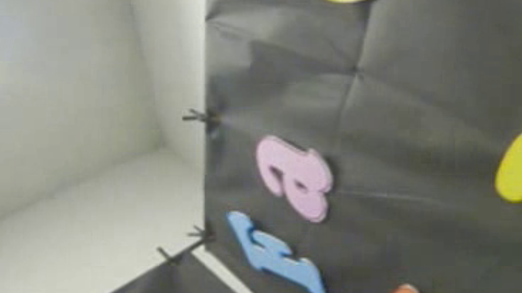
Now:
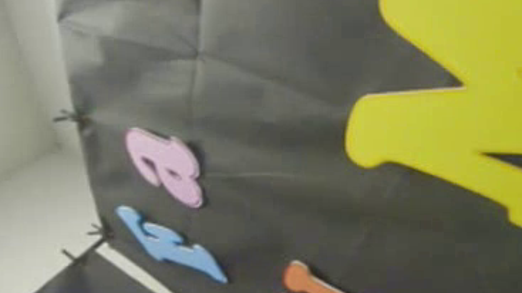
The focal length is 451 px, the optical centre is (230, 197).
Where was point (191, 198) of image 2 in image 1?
[313, 212]
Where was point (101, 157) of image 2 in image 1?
[223, 160]
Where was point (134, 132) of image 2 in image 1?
[268, 141]
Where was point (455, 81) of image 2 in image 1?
out of view
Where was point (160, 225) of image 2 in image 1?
[270, 235]
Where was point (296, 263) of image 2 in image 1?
[407, 287]
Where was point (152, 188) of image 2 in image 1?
[273, 197]
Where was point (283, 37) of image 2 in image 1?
[452, 63]
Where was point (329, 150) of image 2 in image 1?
[476, 180]
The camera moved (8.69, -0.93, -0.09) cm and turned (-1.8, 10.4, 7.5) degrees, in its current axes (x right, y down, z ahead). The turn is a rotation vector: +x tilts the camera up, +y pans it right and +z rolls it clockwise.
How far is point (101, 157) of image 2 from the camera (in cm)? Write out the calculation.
Same point in image 1: (223, 160)
Lens distortion: too large to triangulate
Depth: about 104.7 cm
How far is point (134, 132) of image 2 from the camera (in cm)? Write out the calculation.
Same point in image 1: (268, 141)
Lens distortion: too large to triangulate
Depth: about 86.6 cm
